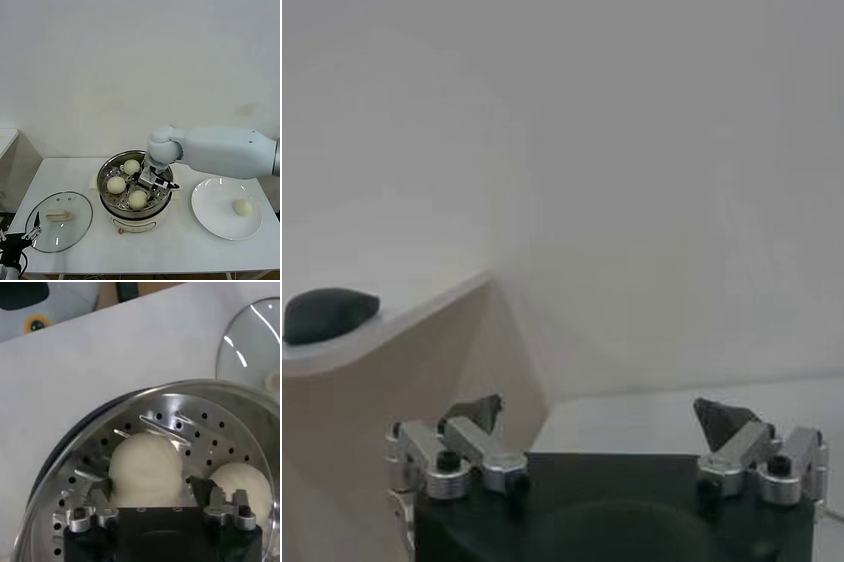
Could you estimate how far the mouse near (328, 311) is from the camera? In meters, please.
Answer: 0.450 meters
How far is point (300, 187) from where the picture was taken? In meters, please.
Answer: 0.748 meters
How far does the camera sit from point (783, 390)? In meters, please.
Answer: 0.622 meters
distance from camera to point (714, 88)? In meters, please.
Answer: 0.590 meters
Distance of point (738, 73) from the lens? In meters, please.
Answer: 0.581 meters
